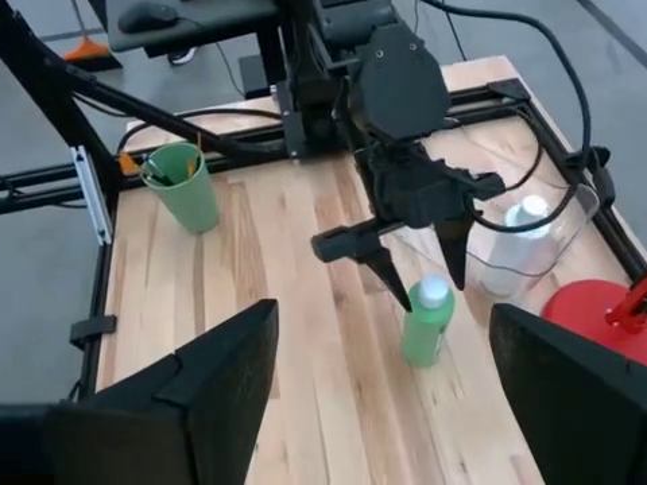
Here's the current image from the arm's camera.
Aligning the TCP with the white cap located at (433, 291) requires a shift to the right.
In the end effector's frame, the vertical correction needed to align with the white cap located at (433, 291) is 13.3 cm down.
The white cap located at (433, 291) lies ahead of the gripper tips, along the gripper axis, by 27.9 cm.
